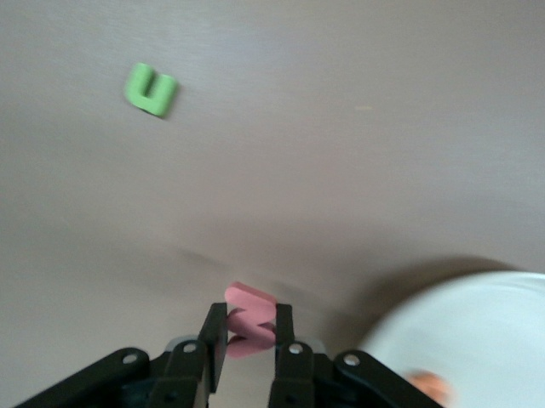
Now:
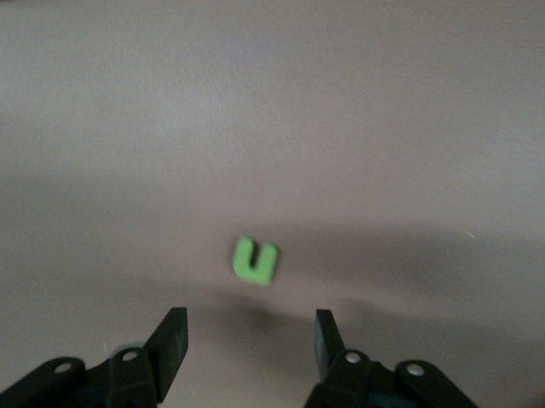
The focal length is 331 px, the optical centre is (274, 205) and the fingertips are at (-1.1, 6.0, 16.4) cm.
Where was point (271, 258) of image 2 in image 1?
[167, 90]
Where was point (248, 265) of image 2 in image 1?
[141, 93]
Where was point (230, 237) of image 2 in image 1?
[128, 62]
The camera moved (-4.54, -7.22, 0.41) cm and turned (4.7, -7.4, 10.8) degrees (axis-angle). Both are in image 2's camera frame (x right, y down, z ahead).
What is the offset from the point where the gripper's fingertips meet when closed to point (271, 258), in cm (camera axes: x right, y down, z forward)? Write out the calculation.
Match in image 1: (167, 90)
Lens distortion: small
Corrected for the turn = (167, 90) rotated by (-4.7, 7.4, -10.8) degrees = (198, 140)
Parallax in y = 140 − 258 = -118 px
Pixels from centre = 140 − 205 = -65 px
Depth = (focal length × move down − pixels from centre × move ahead) / parallax = (331 × (-7.22) − (-65) × 0.41) / (-118) = (-2389.82 − (-26.65)) / (-118) = -2363.17 / (-118) = 20.0 cm
Right of the camera = (x − centre x) × depth / focal length = (271 − 274) × 20.0 / 331 = -0.2 cm
Down from the camera = (y − centre y) × depth / focal length = (258 − 205) × 20.0 / 331 = 3.2 cm
From the fingertips = (right, down, depth) − fingertips = (-0.2, 3.2, 20.0) − (-1.1, 6.0, 16.4) = (0.9, -2.8, 3.6) cm
Between the fingers? no
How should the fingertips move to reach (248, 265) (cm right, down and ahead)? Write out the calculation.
Match in image 1: (141, 93)
Lens distortion: small
Corrected for the turn = (141, 93) rotated by (-4.7, 7.4, -10.8) degrees = (176, 148)
Parallax in y = 148 − 265 = -117 px
Pixels from centre = 148 − 205 = -57 px
Depth = (focal length × move down − pixels from centre × move ahead) / parallax = (331 × (-7.22) − (-57) × 0.41) / (-117) = (-2389.82 − (-23.37)) / (-117) = -2366.45 / (-117) = 20.2 cm
Right of the camera = (x − centre x) × depth / focal length = (248 − 274) × 20.2 / 331 = -1.6 cm
Down from the camera = (y − centre y) × depth / focal length = (265 − 205) × 20.2 / 331 = 3.7 cm
From the fingertips = (right, down, depth) − fingertips = (-1.6, 3.7, 20.2) − (-1.1, 6.0, 16.4) = (-0.5, -2.3, 3.8) cm
Between the fingers? no
